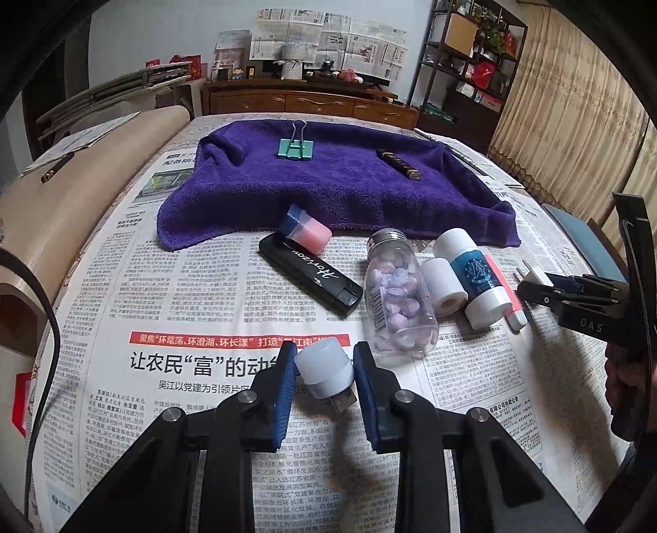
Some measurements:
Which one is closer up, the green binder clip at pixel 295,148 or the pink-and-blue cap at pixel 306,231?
Going with the pink-and-blue cap.
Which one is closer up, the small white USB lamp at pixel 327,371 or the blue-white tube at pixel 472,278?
Going with the small white USB lamp.
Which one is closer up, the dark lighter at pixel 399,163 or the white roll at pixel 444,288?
Going with the white roll.
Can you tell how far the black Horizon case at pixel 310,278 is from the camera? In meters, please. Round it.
Roughly 0.16 meters.
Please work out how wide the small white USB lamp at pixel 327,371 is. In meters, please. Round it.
Approximately 0.02 meters.
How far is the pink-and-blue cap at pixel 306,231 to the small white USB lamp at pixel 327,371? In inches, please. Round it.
Approximately 4 inches.
